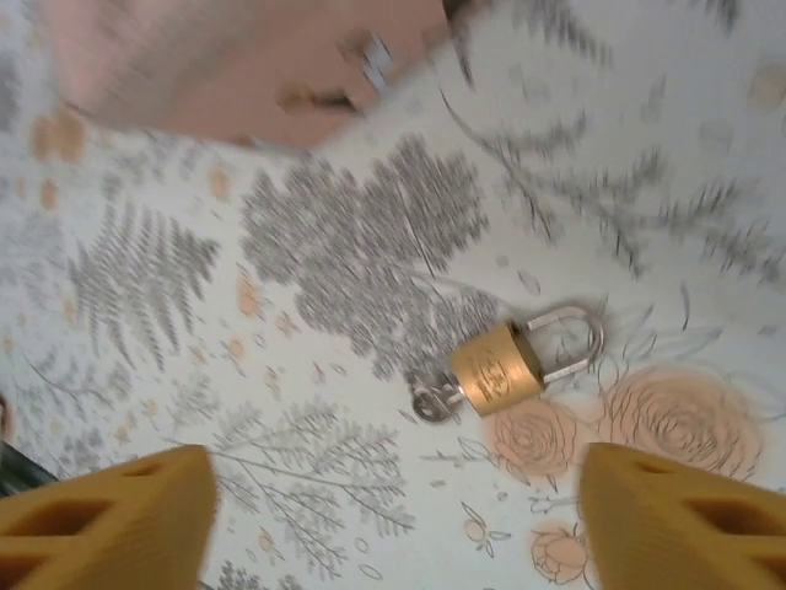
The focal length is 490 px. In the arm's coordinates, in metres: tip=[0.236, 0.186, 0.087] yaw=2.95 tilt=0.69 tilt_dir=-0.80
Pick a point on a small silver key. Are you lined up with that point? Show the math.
Small silver key: at (434, 398)
Where the gripper would land, going straight down: (517, 390)
Error right in the picture ≈ -0.036 m
Error up in the picture ≈ -0.012 m
Picture right, in the arm's axes = (cos(yaw), sin(yaw)) = (cos(2.95), sin(2.95)) = (-0.982, 0.190)
Picture up, in the arm's axes = (-sin(yaw), cos(yaw)) = (-0.190, -0.982)
Move = error right × picture right + error up × picture up = -0.036 × (-0.982, 0.190) + (-0.012) × (-0.190, -0.982) = (0.038, 0.005) m
Target = tip + move = (0.236, 0.186) + (0.038, 0.005) = (0.274, 0.191) m
Distance to move = √(0.038² + 0.005²) = 0.038 m
Lined up (within 0.02 m)? 0.038 ≥ 0.02, so no
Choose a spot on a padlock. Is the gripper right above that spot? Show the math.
Padlock: at (496, 369)
Where the gripper would land, going straight down: (517, 390)
Error right in the picture ≈ -0.006 m
Error up in the picture ≈ 0.006 m
Picture right, in the arm's axes = (cos(yaw), sin(yaw)) = (cos(2.95), sin(2.95)) = (-0.982, 0.190)
Picture up, in the arm's axes = (-sin(yaw), cos(yaw)) = (-0.190, -0.982)
Move = error right × picture right + error up × picture up = -0.006 × (-0.982, 0.190) + 0.006 × (-0.190, -0.982) = (0.005, -0.007) m
Target = tip + move = (0.236, 0.186) + (0.005, -0.007) = (0.241, 0.179) m
Distance to move = √(0.005² + (-0.007)²) = 0.009 m
Lined up (within 0.02 m)? 0.009 < 0.02, so yes
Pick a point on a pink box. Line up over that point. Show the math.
Pink box: at (246, 63)
Where the gripper would land, going straight down: (517, 390)
Error right in the picture ≈ -0.060 m
Error up in the picture ≈ 0.094 m
Picture right, in the arm's axes = (cos(yaw), sin(yaw)) = (cos(2.95), sin(2.95)) = (-0.982, 0.190)
Picture up, in the arm's axes = (-sin(yaw), cos(yaw)) = (-0.190, -0.982)
Move = error right × picture right + error up × picture up = -0.060 × (-0.982, 0.190) + 0.094 × (-0.190, -0.982) = (0.041, -0.104) m
Target = tip + move = (0.236, 0.186) + (0.041, -0.104) = (0.277, 0.082) m
Distance to move = √(0.041² + (-0.104)²) = 0.112 m
Lined up before moving (within 0.02 m)? 0.112 ≥ 0.02, so no
